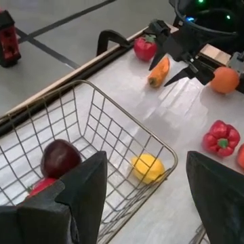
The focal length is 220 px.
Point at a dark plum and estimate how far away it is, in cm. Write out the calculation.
Position in the image: (60, 157)
Endpoints: (40, 169), (74, 147)
Size in the image = √((74 - 40)² + (169 - 147)²) = 40 px
Actual size ≈ 6.5 cm
Distance = focal length × actual size / size in the image = 220 × 6.5 / 40 = 35.8 cm
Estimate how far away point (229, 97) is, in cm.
65.2
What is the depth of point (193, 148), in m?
0.504
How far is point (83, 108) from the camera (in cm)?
51.7
